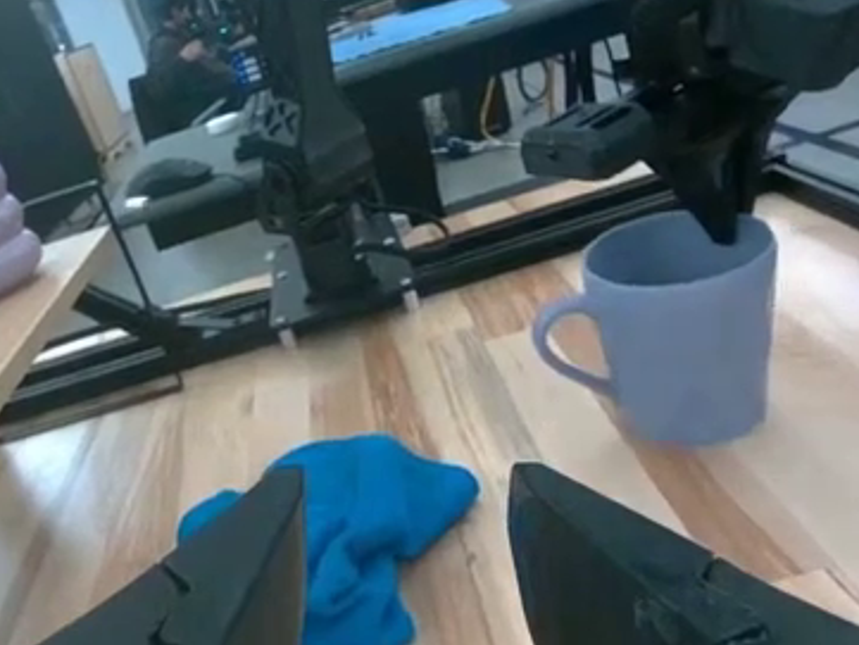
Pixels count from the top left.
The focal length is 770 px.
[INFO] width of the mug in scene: 0.107 m
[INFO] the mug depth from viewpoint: 0.347 m
